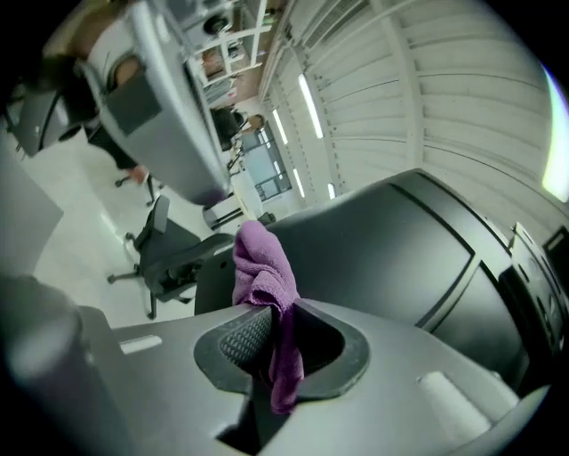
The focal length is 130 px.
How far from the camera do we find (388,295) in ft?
0.442

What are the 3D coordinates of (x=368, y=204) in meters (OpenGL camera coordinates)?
(0.171, 0.051, -0.246)

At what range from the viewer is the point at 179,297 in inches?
22.53

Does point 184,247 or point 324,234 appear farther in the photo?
point 184,247

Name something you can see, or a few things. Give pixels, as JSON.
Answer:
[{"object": "cloth", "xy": [265, 268]}]

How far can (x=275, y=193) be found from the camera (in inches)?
230.43

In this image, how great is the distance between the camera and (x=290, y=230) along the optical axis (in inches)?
10.14

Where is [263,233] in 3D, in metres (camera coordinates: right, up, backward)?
(-0.021, -0.004, -0.135)

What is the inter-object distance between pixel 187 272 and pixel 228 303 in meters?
0.589

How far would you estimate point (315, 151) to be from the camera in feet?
11.359

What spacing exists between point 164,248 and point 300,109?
4.130 meters

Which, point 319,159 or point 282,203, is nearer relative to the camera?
point 319,159

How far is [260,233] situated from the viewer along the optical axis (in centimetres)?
13.4

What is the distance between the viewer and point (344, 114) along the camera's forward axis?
175.3 cm

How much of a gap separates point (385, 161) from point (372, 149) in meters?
0.282

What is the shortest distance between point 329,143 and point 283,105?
243.8 cm

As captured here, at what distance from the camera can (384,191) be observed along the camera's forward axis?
26.0 centimetres

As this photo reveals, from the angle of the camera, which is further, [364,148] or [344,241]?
[364,148]
